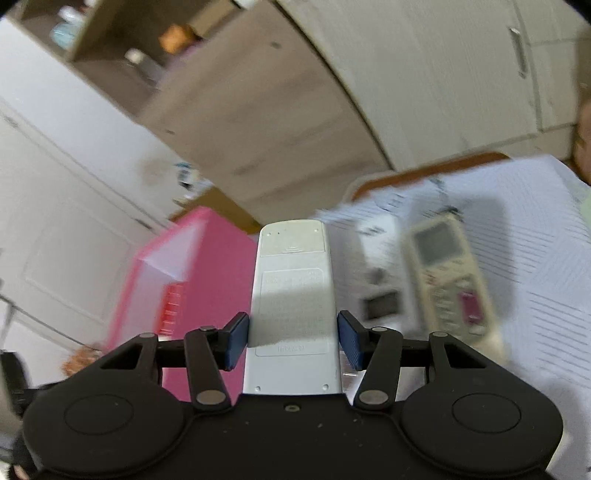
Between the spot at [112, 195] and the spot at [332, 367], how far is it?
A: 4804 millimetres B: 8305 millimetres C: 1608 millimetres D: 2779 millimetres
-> C
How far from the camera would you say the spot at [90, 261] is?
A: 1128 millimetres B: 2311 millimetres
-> A
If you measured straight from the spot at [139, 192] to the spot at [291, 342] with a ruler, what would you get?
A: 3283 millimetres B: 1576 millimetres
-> B
